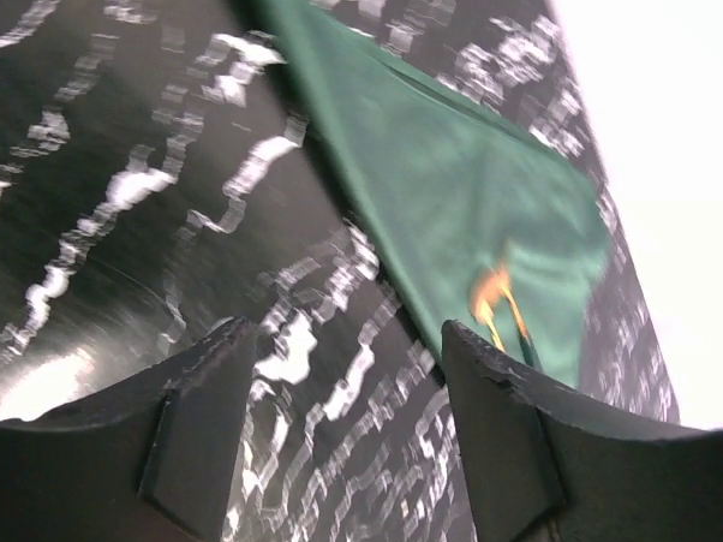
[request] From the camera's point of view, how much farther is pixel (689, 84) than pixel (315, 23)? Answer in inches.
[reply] About 6.8 inches further away.
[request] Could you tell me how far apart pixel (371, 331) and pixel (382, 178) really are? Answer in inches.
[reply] Around 4.0 inches, point to point.
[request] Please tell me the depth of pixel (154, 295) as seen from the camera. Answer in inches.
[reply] It's about 8.6 inches away.
